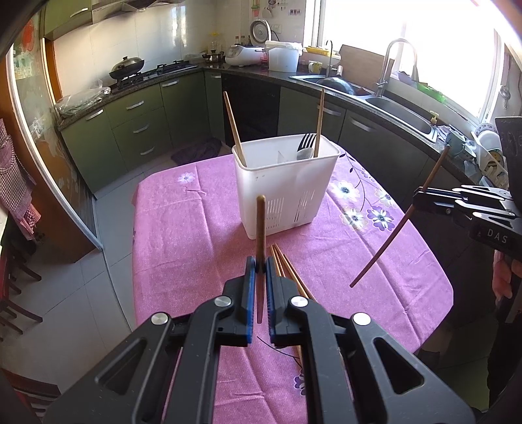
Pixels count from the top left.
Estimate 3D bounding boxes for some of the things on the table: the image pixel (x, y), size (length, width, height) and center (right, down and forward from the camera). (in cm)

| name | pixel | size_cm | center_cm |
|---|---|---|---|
| white plastic basket | [294, 190] | [15.2, 7.2, 15.6] | [3.6, -3.4, 31.6] |

